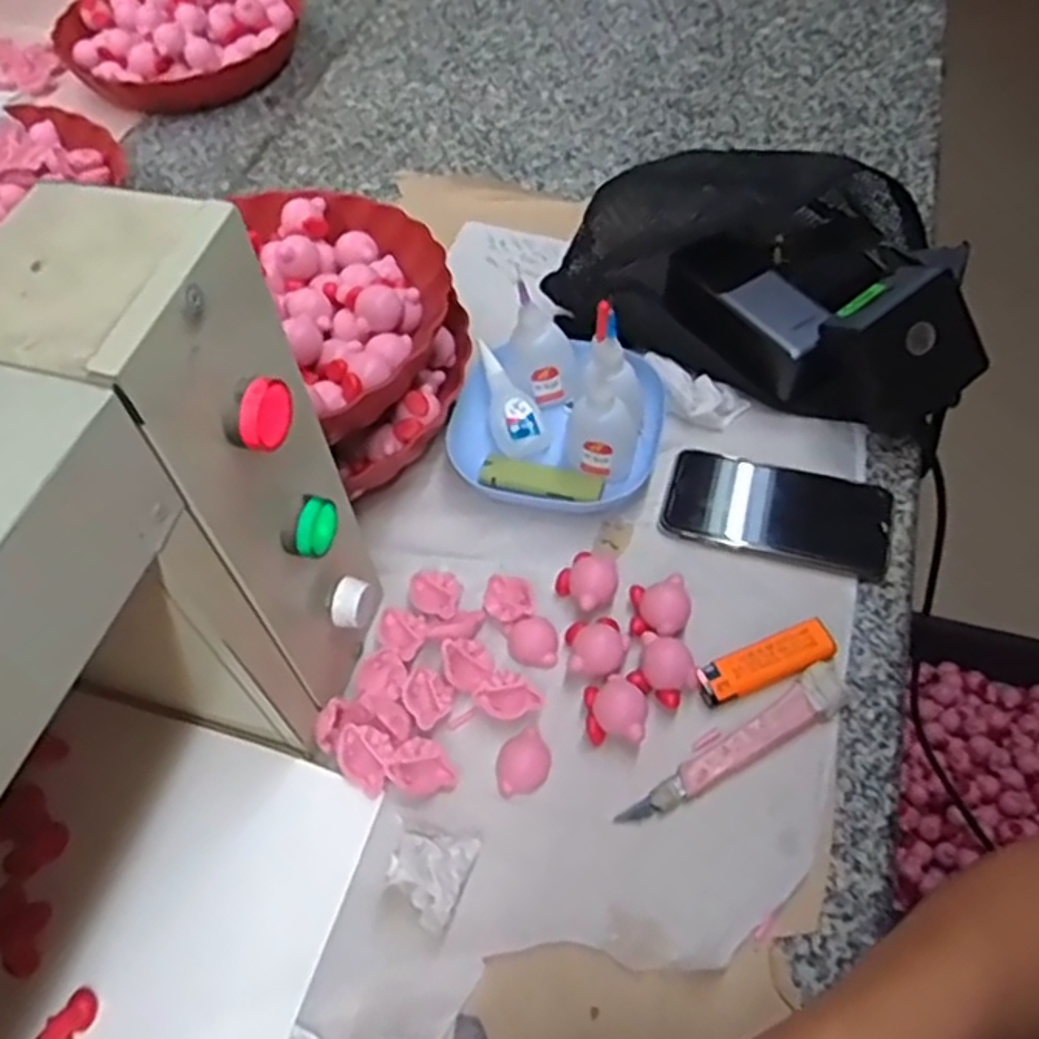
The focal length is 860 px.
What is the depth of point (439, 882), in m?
0.405
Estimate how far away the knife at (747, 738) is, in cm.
46.3
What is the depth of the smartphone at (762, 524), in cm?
55.3
